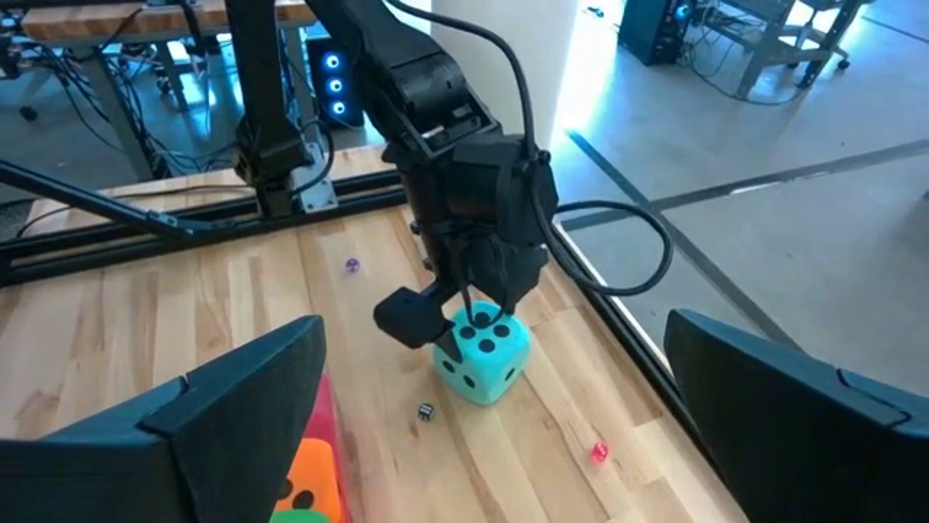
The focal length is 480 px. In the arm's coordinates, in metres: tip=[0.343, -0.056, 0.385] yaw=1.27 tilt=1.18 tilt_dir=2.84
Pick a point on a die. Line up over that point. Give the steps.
Die: at (482, 356)
Where the gripper would land: below the image
Gap right in the image ≈ 0.010 m
Gap up in the image ≈ 0.215 m
Image right, in the arm's axes = (cos(yaw), sin(yaw)) = (cos(1.27), sin(1.27)) = (0.296, 0.955)
Image up, in the arm's axes = (-sin(yaw), cos(yaw)) = (-0.955, 0.296)
Move = gap right · image right + gap up · image up = 0.010 · (0.296, 0.955) + 0.215 · (-0.955, 0.296) = (-0.202, 0.073) m
Target = tip + move = (0.343, -0.056) + (-0.202, 0.073) = (0.141, 0.017) m
Length of the move = √((-0.202)² + 0.073²) = 0.215 m
Lined up before the move (within 0.02 m)? 0.215 ≥ 0.02, so no
